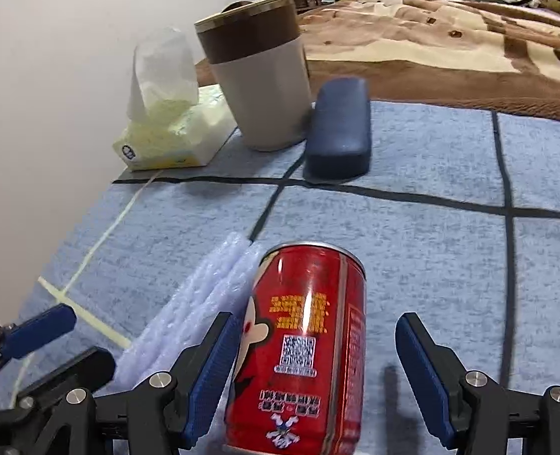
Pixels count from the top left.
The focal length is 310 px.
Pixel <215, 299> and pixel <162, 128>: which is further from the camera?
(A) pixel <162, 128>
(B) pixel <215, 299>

A

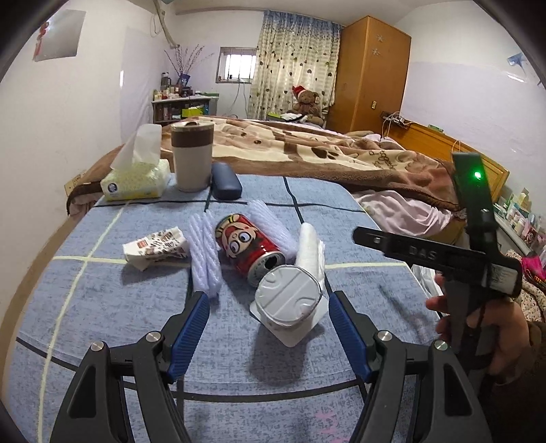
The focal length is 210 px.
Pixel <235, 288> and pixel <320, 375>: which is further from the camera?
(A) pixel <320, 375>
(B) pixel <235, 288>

B

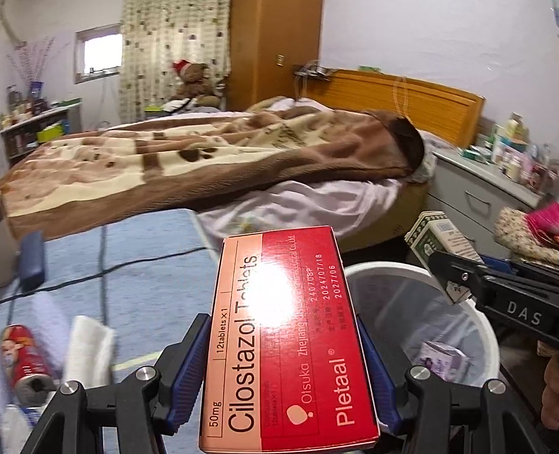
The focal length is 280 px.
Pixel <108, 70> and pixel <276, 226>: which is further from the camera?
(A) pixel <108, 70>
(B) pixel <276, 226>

A

